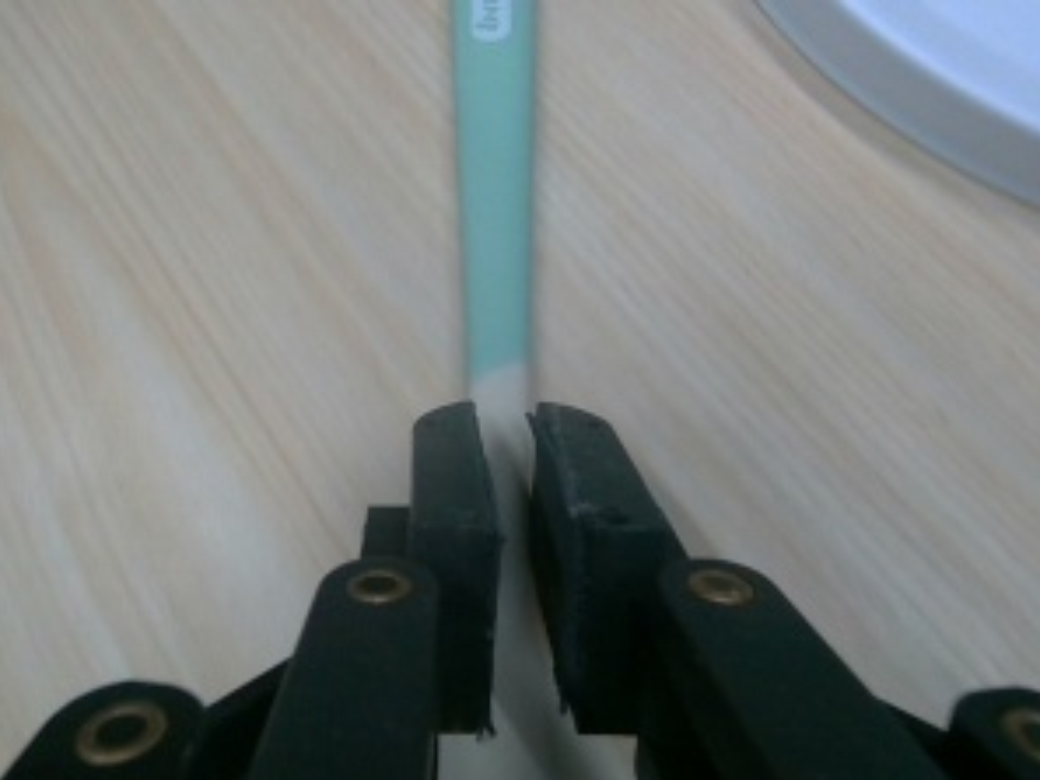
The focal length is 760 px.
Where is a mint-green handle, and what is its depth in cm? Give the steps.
Location: (495, 236)
Edges: (460, 190), (530, 190)
Span in pixels = 530 - 460 = 70 px
Physical span ≈ 1.2 cm
Distance from the camera = focal length · physical span / span in pixels = 760 · 1.2 / 70 = 13.0 cm
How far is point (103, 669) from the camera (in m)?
0.113
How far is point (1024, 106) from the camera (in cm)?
11.5
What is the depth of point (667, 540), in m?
0.073
